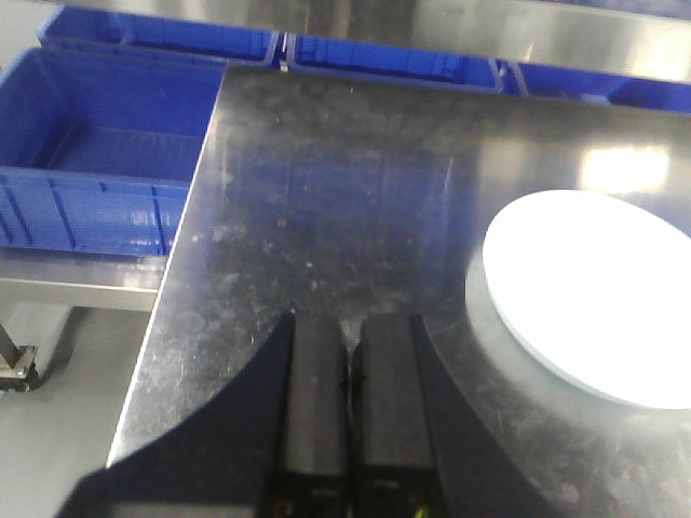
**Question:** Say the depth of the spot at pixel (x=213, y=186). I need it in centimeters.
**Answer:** About 41.4 centimeters from the camera.

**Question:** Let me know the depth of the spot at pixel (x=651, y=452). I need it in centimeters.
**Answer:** Maybe 30.7 centimeters.

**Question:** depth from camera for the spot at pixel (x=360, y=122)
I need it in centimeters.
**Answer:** That's 49.1 centimeters.

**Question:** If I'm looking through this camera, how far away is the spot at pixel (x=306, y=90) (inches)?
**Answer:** Maybe 20.4 inches.

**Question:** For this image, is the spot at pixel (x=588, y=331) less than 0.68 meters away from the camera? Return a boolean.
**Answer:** True

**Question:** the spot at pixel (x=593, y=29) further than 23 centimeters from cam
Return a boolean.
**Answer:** True

